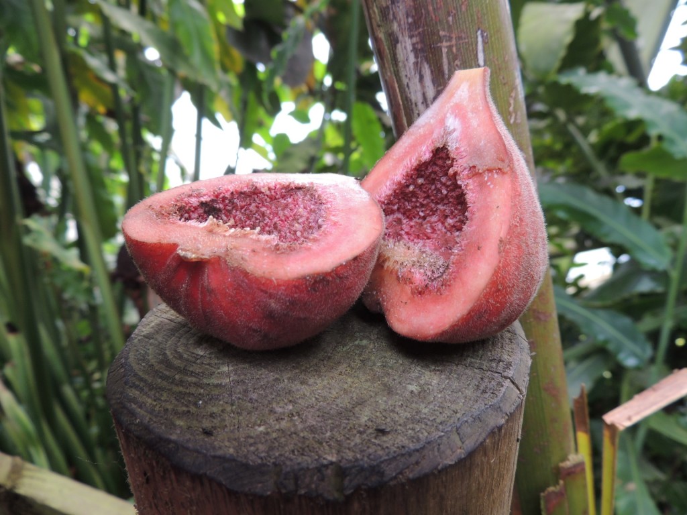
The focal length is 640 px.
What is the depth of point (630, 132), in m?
0.644
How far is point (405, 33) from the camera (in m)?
0.321
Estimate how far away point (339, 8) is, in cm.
58.1
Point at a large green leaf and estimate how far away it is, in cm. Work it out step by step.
Pixel: (608, 222)
Opposite edges: (541, 184), (669, 257)
Apparent size = √((669 − 541)² + (257 − 184)²) = 147 px
True size ≈ 12.0 cm
Depth = focal length × true size ÷ apparent size = 640 × 12.0 ÷ 147 = 52.2 cm
